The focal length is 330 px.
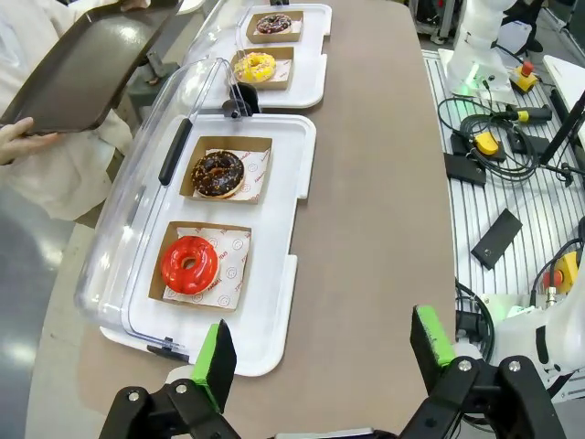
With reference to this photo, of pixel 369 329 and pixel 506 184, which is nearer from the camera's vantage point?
pixel 369 329

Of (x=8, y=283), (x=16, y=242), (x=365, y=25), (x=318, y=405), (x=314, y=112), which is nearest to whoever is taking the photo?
(x=318, y=405)

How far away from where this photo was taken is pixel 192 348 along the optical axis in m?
0.43

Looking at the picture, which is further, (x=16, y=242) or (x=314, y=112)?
(x=16, y=242)

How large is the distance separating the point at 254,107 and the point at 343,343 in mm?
458

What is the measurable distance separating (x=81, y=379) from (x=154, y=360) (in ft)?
0.50

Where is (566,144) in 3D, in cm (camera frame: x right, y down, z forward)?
(80.8, -23.4, 71.0)

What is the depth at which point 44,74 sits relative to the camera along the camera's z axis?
45.8 centimetres

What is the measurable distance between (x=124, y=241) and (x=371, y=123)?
490mm

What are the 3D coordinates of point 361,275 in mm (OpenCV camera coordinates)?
(105, 78, 484)

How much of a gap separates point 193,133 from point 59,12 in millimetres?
437

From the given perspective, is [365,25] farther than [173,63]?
No

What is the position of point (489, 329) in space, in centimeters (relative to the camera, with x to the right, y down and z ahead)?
(37.0, 19.8, 52.0)

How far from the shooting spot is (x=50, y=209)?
699mm

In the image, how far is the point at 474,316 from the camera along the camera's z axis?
1.772 feet

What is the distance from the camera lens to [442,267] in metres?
0.48

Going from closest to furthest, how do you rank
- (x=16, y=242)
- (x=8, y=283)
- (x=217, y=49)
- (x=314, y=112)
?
1. (x=217, y=49)
2. (x=314, y=112)
3. (x=8, y=283)
4. (x=16, y=242)

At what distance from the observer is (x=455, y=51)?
0.81 metres

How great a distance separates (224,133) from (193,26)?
7.511ft

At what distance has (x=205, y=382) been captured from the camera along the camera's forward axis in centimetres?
10.0

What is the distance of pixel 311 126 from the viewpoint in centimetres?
58.7

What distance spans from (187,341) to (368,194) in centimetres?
36.9

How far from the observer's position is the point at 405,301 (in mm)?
460
